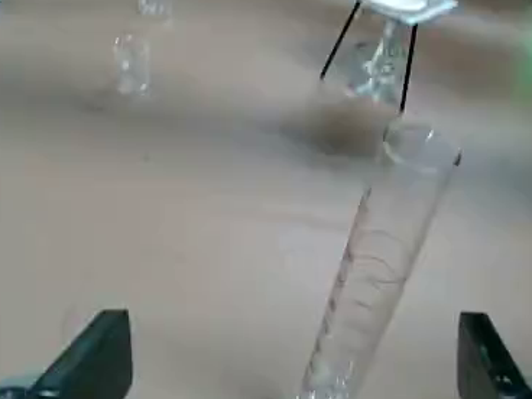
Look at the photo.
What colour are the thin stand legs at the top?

black

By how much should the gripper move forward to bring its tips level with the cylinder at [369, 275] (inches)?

The along-axis distance from the fingertips to the cylinder at [369, 275] works out to 3.3 inches.

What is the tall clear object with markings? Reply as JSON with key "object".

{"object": "graduated cylinder"}

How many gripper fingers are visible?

two

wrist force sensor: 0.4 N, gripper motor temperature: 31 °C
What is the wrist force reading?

0.4 N

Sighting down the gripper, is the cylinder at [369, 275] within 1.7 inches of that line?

Yes

